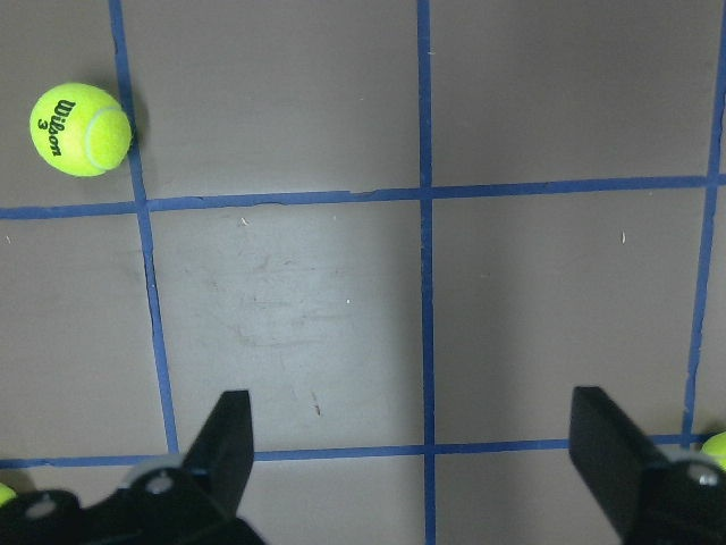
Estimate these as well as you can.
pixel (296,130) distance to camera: 0.437 m
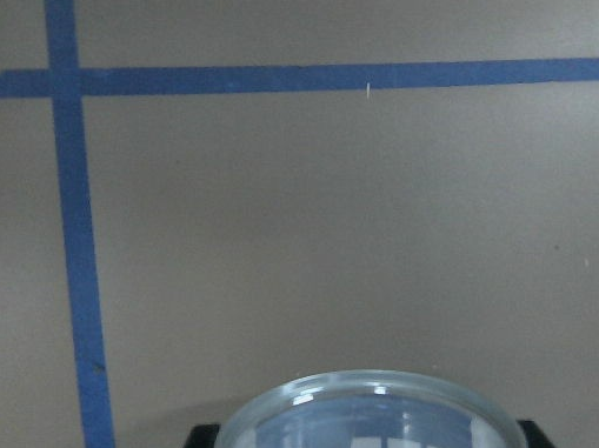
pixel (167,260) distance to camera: 0.202 m
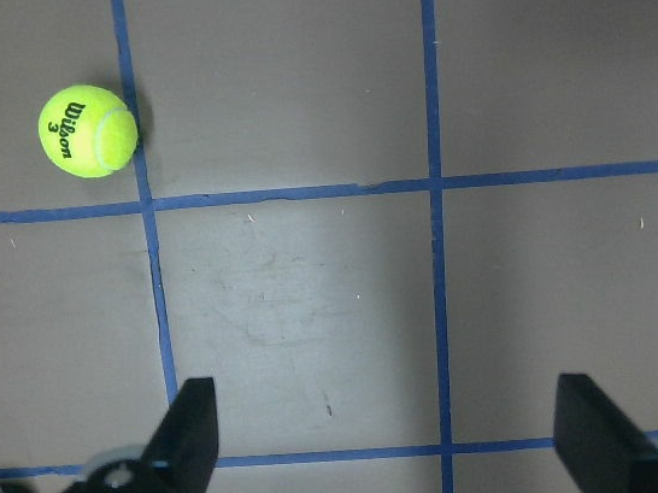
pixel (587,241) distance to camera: 0.468 m
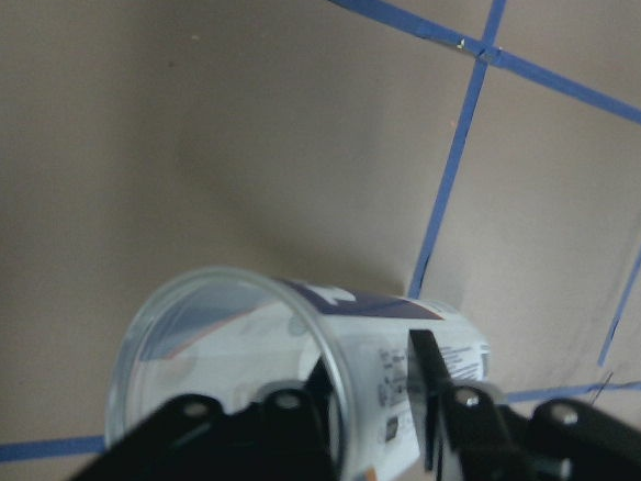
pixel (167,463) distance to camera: 0.094 m
